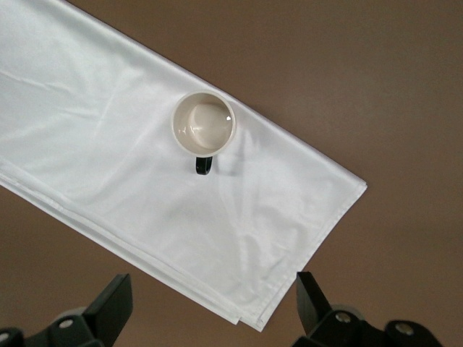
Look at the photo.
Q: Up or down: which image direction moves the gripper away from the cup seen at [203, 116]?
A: Down.
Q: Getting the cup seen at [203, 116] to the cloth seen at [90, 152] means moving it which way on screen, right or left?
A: Left.
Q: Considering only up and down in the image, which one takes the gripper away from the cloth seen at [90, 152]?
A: Down.
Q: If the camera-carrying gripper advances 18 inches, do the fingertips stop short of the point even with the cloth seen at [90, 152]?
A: No.
